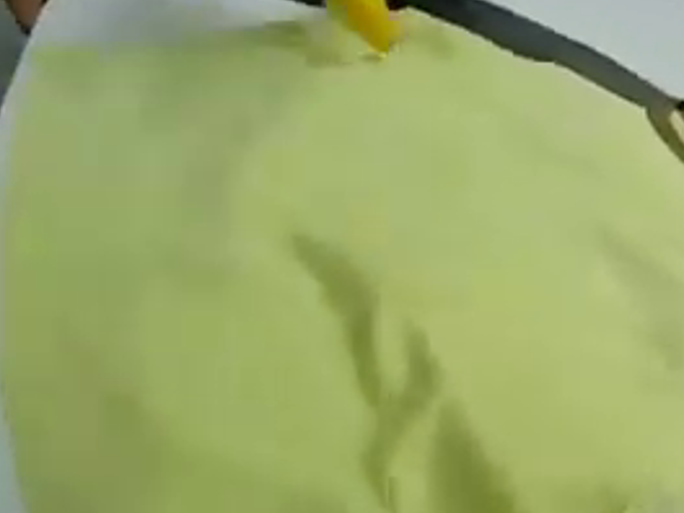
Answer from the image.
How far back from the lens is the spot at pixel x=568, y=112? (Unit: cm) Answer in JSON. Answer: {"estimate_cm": 30.3}
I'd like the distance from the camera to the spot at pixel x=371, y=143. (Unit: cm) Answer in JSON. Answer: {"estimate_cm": 25.3}
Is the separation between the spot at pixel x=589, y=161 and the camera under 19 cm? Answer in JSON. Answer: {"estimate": false}
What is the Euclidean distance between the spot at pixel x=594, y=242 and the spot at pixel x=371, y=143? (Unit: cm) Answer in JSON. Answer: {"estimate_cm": 11.1}
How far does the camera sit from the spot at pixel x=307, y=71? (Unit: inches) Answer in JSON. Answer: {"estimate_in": 11.8}
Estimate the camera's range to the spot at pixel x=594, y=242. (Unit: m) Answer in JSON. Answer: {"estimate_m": 0.223}
